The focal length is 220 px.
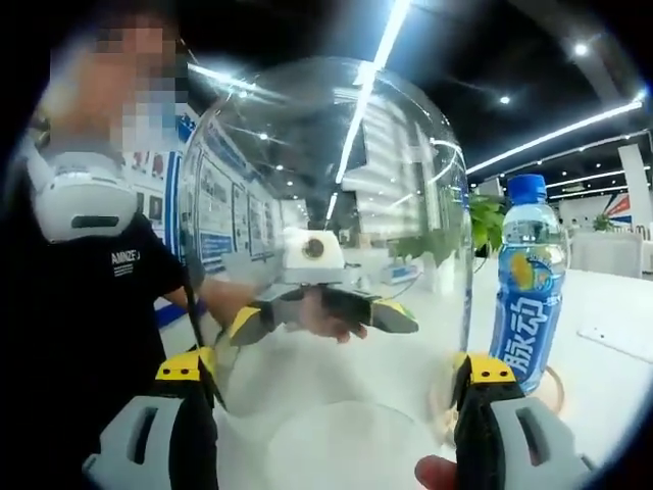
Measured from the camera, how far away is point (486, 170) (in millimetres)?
3801

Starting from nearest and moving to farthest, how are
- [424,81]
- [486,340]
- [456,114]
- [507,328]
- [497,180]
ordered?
[507,328]
[486,340]
[424,81]
[456,114]
[497,180]

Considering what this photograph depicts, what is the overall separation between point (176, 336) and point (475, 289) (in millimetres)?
2075

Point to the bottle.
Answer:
(528, 286)

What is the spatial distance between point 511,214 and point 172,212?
2175 millimetres

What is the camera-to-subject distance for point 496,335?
0.157 metres

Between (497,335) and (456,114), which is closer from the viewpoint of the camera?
(497,335)

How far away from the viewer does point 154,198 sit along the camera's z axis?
1258mm

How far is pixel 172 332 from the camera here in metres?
1.359

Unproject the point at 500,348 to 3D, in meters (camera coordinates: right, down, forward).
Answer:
(0.156, 0.092, 0.145)

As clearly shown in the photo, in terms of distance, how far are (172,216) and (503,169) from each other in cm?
585.4

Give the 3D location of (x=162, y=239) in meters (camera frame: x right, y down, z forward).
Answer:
(-1.448, -0.103, 1.386)

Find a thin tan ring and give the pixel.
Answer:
[552, 390]

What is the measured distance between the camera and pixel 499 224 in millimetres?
446

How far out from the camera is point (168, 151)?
4.532 ft

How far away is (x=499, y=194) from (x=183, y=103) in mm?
5445

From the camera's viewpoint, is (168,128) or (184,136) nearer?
(168,128)

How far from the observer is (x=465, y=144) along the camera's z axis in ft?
10.320

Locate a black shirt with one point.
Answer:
[82, 307]

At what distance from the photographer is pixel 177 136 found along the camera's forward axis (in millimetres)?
1463
